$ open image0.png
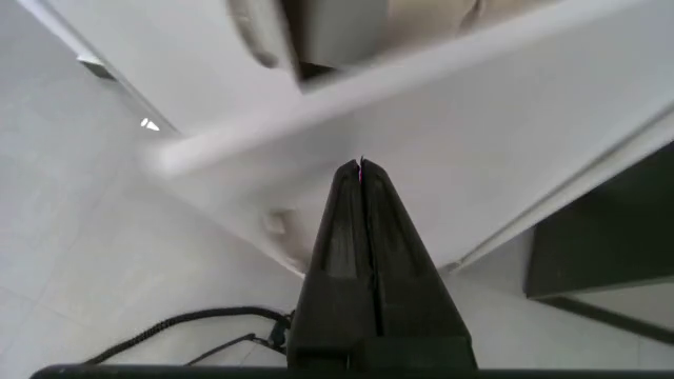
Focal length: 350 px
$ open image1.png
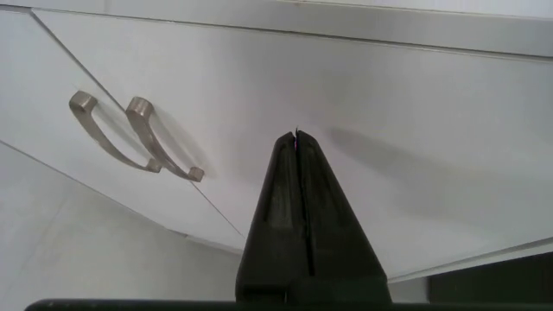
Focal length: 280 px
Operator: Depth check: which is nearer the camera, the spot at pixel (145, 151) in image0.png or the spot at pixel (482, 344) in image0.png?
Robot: spot at pixel (482, 344) in image0.png
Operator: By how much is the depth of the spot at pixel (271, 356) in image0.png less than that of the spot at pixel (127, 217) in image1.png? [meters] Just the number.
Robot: 0.117
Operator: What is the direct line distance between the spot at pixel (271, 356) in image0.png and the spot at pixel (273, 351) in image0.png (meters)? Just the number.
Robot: 0.011
